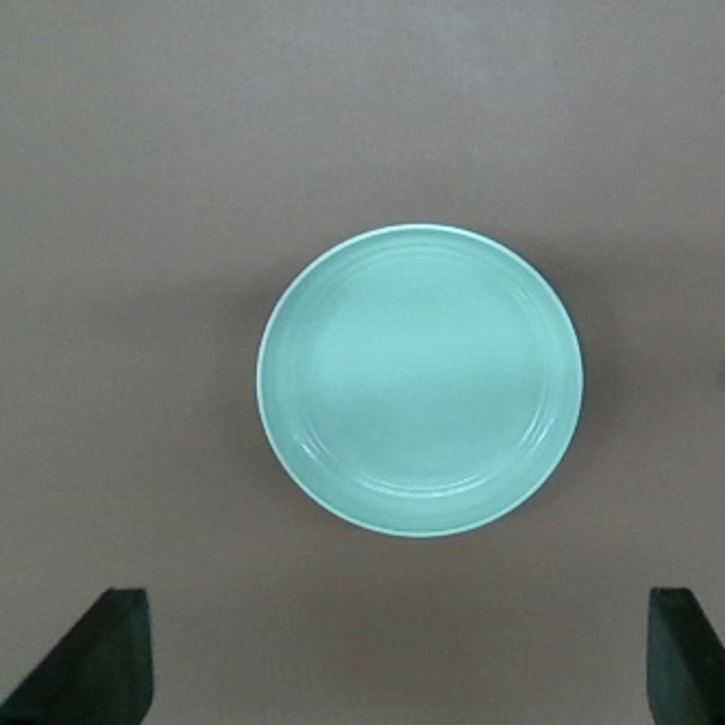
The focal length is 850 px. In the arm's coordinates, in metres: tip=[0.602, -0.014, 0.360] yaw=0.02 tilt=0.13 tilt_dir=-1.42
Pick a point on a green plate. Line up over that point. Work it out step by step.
Green plate: pixel (421, 366)
Where the gripper would land: (428, 263)
Offset right in the image ≈ -0.006 m
Offset up in the image ≈ -0.066 m
Image right, in the arm's axes = (cos(yaw), sin(yaw)) = (cos(0.02), sin(0.02)) = (1.000, 0.020)
Image up, in the arm's axes = (-sin(yaw), cos(yaw)) = (-0.020, 1.000)
Move = offset right · image right + offset up · image up = -0.006 · (1.000, 0.020) + (-0.066) · (-0.020, 1.000) = (-0.005, -0.066) m
Goal = tip + move = (0.602, -0.014) + (-0.005, -0.066) = (0.597, -0.080) m
Distance to move = √((-0.005)² + (-0.066)²) = 0.066 m
Lined up before the move (within 0.02 m)? 0.066 ≥ 0.02, so no
